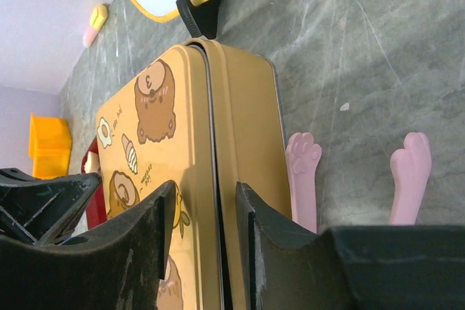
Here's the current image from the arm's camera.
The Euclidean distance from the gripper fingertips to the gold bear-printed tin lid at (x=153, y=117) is 6.2 cm.
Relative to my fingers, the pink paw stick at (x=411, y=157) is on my right.
